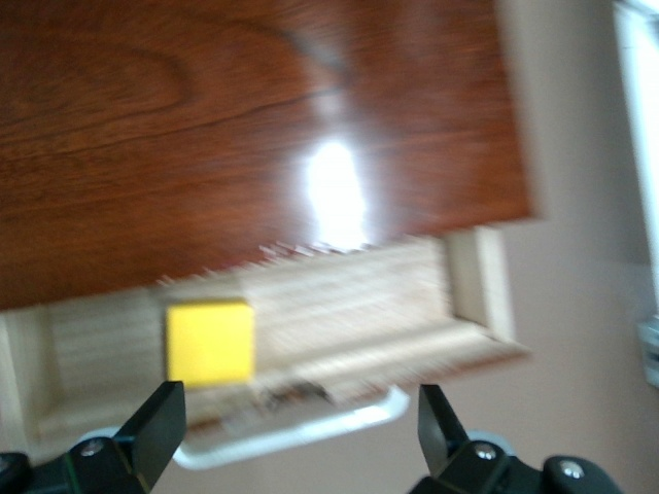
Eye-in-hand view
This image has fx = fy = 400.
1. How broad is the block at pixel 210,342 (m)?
0.056 m.
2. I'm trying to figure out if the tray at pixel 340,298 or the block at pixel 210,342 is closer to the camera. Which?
The block.
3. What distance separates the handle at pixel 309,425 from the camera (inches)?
11.1 in.
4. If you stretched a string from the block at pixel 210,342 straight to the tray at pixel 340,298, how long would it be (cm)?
10.4 cm.
